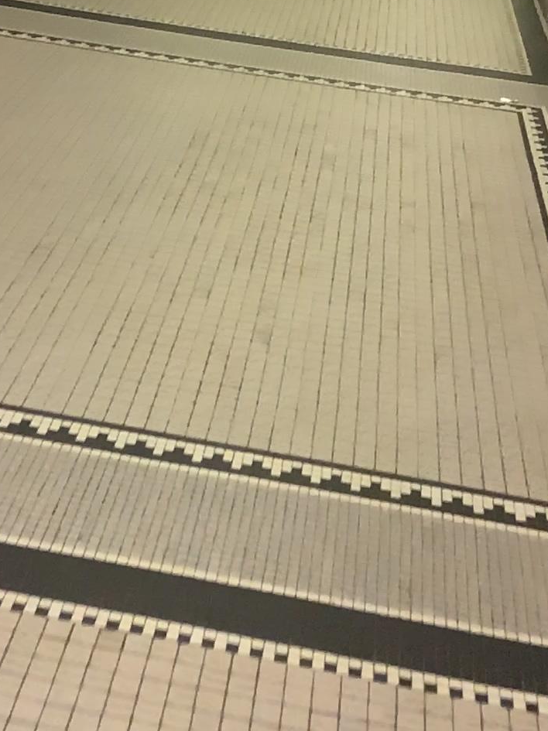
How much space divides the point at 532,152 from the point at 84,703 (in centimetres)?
302

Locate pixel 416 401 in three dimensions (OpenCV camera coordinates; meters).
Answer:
(0.32, 0.08, 2.79)

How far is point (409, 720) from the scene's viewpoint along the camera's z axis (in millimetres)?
1972

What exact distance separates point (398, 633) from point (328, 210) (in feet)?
5.83

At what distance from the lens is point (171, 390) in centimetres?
269

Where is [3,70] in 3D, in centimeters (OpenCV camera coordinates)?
(-98, -107, 435)

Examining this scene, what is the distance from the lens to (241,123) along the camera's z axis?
4218mm

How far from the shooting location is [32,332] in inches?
111

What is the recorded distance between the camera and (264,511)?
7.82ft

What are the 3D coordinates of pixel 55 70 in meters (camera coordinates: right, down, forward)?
(-0.80, -1.08, 4.42)

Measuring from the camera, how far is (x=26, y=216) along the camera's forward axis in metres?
3.34

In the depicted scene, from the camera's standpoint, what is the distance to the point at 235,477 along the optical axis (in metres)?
2.46

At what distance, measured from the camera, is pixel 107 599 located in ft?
6.92

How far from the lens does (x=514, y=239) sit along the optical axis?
366cm
